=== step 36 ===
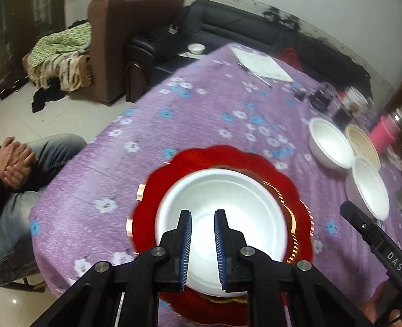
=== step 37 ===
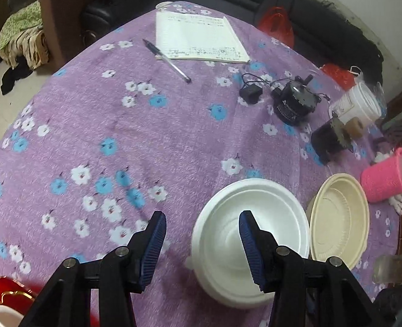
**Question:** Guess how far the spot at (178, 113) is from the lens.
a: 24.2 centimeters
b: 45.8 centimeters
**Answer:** a

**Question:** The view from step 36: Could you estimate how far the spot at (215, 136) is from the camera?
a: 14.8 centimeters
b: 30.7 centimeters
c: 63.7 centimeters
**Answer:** b

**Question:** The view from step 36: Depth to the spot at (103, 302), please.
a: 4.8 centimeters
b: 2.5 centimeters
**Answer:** a

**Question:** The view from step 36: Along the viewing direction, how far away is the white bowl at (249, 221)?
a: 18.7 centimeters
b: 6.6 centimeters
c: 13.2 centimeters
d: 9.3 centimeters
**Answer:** a

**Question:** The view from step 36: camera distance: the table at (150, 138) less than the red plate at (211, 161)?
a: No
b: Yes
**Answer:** a

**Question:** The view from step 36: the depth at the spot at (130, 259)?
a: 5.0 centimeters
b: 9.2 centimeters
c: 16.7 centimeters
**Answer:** c

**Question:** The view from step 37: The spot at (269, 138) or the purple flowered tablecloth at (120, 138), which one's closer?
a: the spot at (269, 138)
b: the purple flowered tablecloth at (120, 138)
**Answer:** b

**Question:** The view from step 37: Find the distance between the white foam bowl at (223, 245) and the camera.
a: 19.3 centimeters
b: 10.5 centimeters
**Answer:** a

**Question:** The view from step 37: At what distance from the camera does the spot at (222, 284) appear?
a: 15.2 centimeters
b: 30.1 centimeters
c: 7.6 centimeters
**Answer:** a

